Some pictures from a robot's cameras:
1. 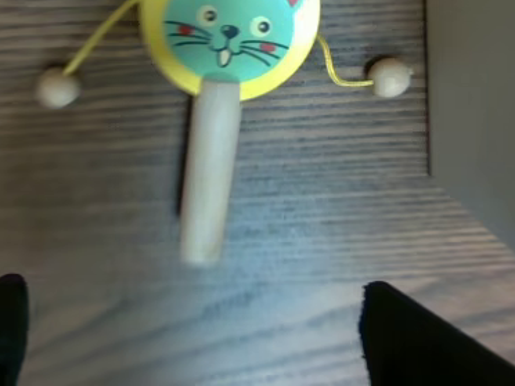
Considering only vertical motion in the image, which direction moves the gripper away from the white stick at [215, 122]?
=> down
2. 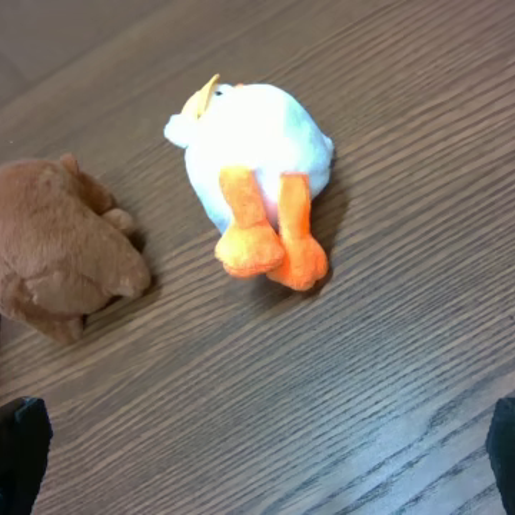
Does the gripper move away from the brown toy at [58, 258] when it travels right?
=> yes
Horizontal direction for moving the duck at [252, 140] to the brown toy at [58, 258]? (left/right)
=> left
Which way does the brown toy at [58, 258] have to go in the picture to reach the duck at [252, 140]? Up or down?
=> up
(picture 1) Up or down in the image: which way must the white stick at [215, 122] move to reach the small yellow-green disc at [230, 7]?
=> up
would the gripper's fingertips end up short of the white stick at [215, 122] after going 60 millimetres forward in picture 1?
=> no
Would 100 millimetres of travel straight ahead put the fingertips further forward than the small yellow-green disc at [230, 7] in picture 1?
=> yes
